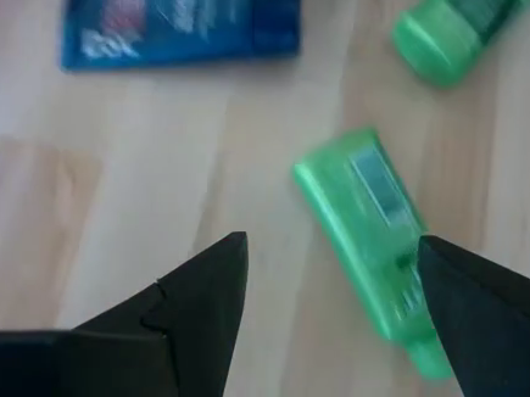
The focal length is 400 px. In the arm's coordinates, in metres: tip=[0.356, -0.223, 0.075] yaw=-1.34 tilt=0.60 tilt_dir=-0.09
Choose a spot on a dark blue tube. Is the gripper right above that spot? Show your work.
Dark blue tube: pixel (184, 18)
Going straight down, the gripper lands at: (293, 256)
Gap right in the image ~ -0.048 m
Gap up in the image ~ 0.092 m
Image right, in the arm's axes = (cos(yaw), sin(yaw)) = (cos(-1.34), sin(-1.34)) = (0.229, -0.973)
Image up, in the arm's axes = (-sin(yaw), cos(yaw)) = (0.973, 0.229)
Move = gap right * image right + gap up * image up = -0.048 * (0.229, -0.973) + 0.092 * (0.973, 0.229) = (0.079, 0.068) m
Goal = tip + move = (0.356, -0.223) + (0.079, 0.068) = (0.435, -0.155) m
Length of the move = sqrt(0.079**2 + 0.068**2) = 0.104 m
Lined up (within 0.02 m)? 0.104 >= 0.02, so no
